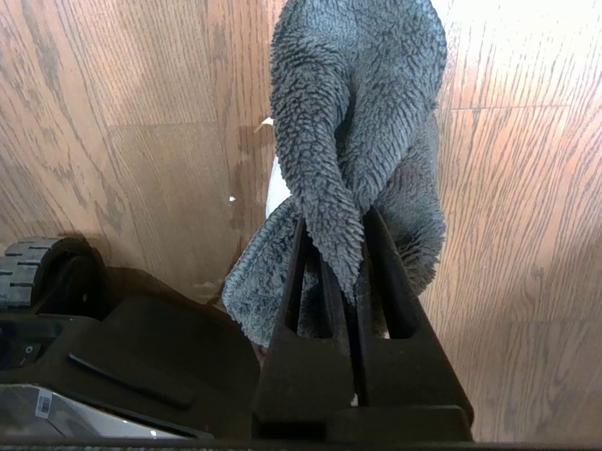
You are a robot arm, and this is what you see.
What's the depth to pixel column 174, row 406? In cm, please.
38.9 centimetres
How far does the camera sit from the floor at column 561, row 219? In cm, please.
52.0 centimetres
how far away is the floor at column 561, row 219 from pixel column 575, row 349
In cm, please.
24.7 centimetres
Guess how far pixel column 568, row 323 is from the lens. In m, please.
0.600 metres
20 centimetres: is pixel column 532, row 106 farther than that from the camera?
yes
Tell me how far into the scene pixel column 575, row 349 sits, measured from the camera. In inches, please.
24.6 inches
